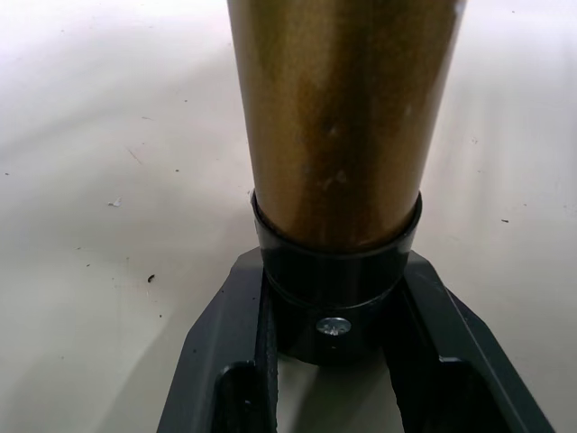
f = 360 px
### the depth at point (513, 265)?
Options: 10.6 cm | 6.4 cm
10.6 cm

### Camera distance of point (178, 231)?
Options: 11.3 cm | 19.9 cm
11.3 cm

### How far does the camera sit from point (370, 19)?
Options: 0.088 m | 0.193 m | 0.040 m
0.040 m

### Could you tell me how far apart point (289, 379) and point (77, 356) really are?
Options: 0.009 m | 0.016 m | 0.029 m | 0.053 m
0.053 m

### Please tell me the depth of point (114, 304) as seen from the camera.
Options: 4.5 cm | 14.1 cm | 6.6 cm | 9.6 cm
9.6 cm

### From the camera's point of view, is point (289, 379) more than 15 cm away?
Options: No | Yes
No

